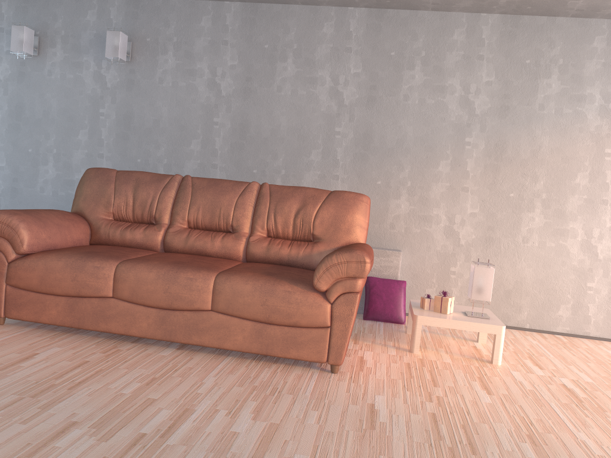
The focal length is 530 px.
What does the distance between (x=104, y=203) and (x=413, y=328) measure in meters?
2.21

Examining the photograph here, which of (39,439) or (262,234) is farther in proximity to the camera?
(262,234)

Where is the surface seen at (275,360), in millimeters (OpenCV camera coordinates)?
(-163, 711, 2861)

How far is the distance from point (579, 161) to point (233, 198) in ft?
8.87

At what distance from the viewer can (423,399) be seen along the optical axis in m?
2.50

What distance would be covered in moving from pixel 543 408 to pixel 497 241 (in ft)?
6.26

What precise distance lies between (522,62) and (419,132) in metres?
0.94

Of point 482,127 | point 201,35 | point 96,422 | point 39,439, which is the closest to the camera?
point 39,439

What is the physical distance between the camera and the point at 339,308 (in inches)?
106

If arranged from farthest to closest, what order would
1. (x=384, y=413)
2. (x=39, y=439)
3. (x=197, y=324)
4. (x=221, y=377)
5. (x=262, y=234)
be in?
1. (x=262, y=234)
2. (x=197, y=324)
3. (x=221, y=377)
4. (x=384, y=413)
5. (x=39, y=439)

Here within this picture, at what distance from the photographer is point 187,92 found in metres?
4.56

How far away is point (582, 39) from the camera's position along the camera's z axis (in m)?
4.08

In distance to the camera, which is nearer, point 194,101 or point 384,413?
point 384,413

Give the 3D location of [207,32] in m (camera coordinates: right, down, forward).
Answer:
(-0.83, -1.68, 4.51)

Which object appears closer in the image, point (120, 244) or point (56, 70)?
point (120, 244)

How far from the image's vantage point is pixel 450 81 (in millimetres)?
4239

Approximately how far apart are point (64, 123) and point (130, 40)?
0.95 m

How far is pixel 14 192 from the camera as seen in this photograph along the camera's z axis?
4.85 metres

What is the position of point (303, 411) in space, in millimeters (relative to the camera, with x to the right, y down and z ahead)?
(-9, 767, 2226)

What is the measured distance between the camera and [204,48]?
4521mm

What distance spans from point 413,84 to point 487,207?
1160 mm

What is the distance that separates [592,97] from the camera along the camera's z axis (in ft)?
13.4

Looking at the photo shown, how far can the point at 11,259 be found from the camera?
2.96 metres
